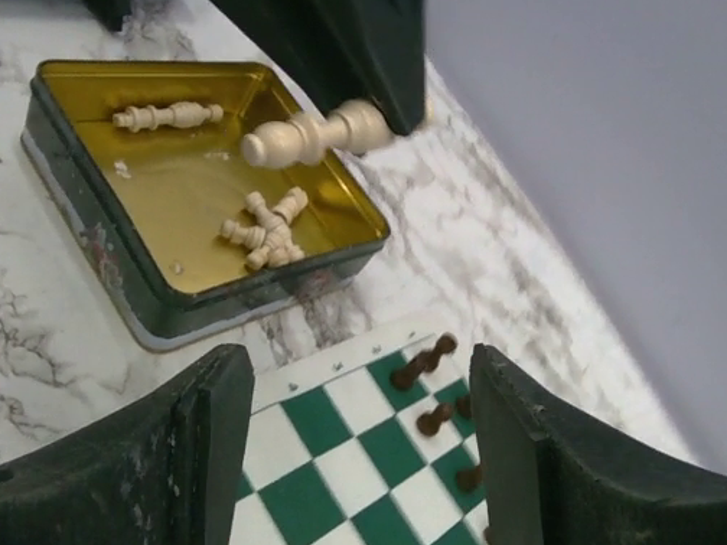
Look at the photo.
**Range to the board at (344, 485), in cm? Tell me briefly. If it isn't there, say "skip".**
It's about 34.8cm away.

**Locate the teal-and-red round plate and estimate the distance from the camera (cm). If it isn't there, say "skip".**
skip

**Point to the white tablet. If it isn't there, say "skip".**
skip

